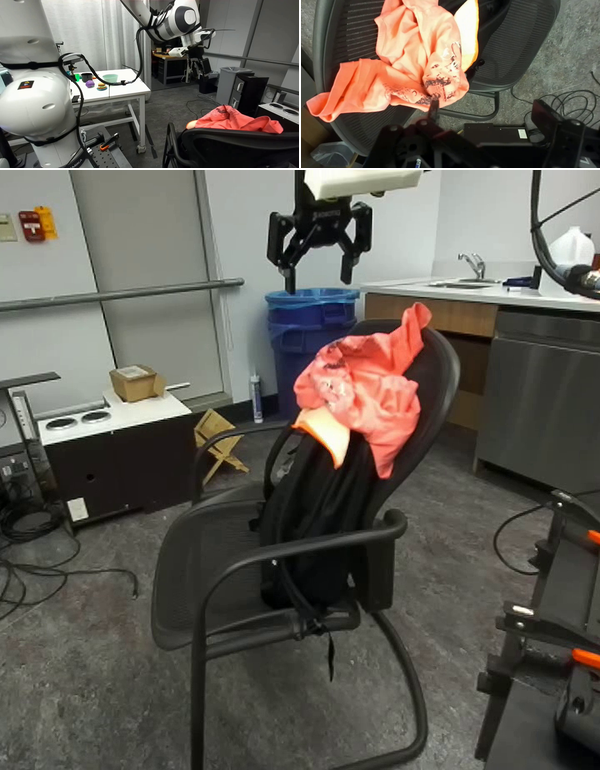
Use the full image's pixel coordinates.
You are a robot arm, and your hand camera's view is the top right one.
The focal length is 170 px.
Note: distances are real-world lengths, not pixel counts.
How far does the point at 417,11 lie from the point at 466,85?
0.18 metres

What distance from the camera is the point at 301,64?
151.7cm

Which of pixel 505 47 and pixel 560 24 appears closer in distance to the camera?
pixel 505 47

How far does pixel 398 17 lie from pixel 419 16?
0.126 feet

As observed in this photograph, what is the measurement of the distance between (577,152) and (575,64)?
1473 millimetres

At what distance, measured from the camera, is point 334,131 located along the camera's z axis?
6.731 feet

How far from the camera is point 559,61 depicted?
1271mm

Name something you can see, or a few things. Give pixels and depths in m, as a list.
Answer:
- shirt [406,46]: 0.324 m

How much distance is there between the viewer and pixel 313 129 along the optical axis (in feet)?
6.66

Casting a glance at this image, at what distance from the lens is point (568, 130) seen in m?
0.10

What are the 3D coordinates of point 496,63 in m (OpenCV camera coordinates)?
(0.224, -0.103, 0.836)

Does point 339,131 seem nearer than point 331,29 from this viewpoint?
No

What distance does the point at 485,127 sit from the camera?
5.779 feet

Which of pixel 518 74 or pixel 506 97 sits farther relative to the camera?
pixel 506 97

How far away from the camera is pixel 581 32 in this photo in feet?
3.70

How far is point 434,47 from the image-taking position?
1.089 ft

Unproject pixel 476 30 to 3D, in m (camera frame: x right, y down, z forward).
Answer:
(0.053, -0.113, 0.359)

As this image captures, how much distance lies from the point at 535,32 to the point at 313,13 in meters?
1.50
